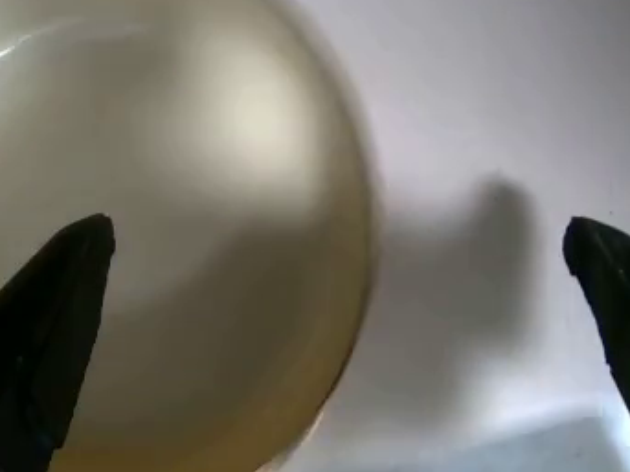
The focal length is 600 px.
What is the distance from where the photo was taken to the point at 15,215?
0.532 ft

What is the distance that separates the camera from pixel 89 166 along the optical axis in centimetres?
16.3

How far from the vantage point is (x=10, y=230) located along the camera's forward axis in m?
0.162

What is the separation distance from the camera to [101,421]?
15.3 cm

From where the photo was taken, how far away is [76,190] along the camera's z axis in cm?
16.1

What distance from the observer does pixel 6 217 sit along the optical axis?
0.162 meters
